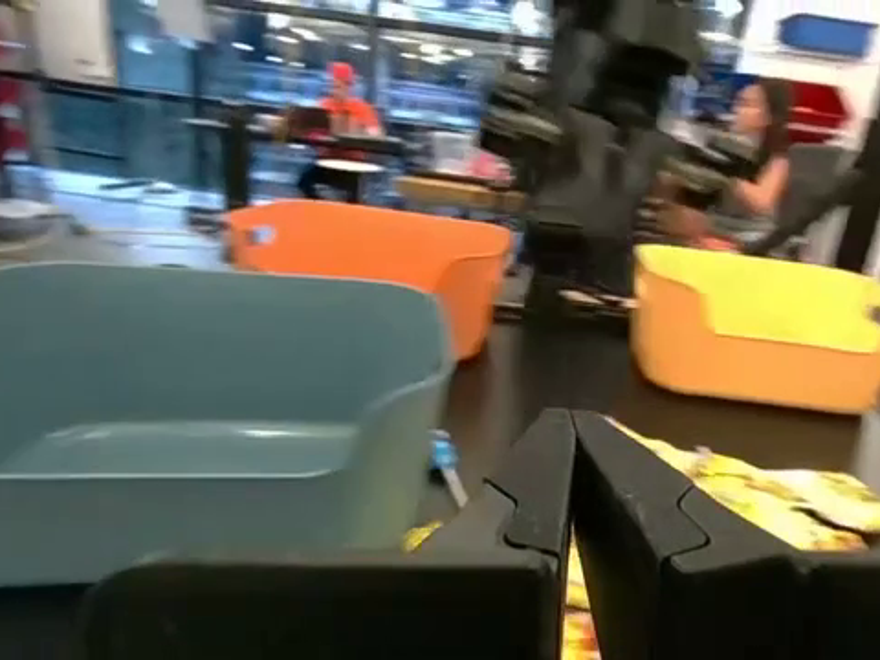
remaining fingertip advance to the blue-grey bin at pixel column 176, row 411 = 27.3cm.
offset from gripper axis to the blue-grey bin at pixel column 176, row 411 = Left 24.8cm; down 13.5cm.
